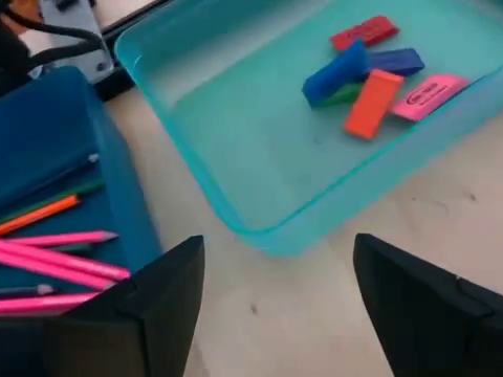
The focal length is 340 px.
Suppose a robot must pull the dark blue bin at (24, 179), not push it, so it lines up with the image centre. Which side of the dark blue bin at (24, 179) should the gripper hold, left or right?
A: left
B: right
Answer: B
Turning the photo upside down by spinning it 180 degrees, on which side would the dark blue bin at (24, 179) appear, right or left?
A: right
B: left
Answer: A
